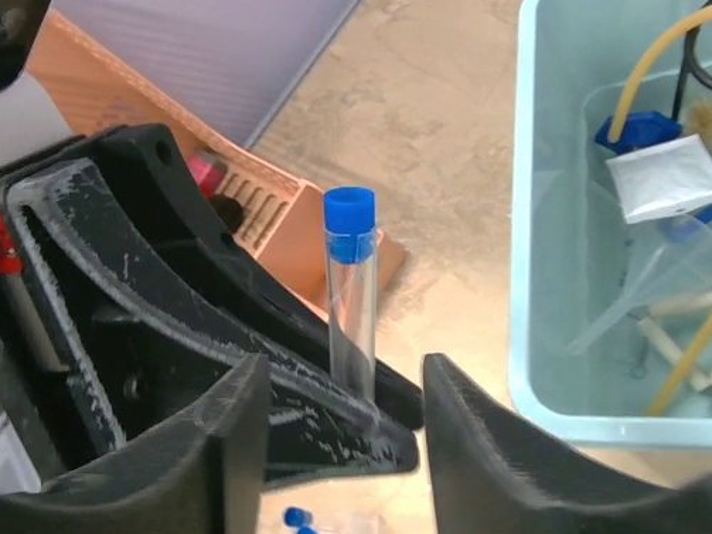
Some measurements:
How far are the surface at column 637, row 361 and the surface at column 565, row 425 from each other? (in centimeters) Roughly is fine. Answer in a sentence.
Measured in 3D, the distance from the surface at column 637, row 361 to the surface at column 565, row 425 is 15 centimeters.
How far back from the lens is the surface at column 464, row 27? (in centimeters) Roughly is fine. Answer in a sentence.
The camera sees the surface at column 464, row 27 at a depth of 61 centimeters.
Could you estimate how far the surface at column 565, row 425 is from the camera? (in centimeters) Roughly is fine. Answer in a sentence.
The camera sees the surface at column 565, row 425 at a depth of 28 centimeters.
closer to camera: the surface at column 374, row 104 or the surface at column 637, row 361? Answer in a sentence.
Depth-wise, of the surface at column 374, row 104 and the surface at column 637, row 361, the nearer is the surface at column 637, row 361.
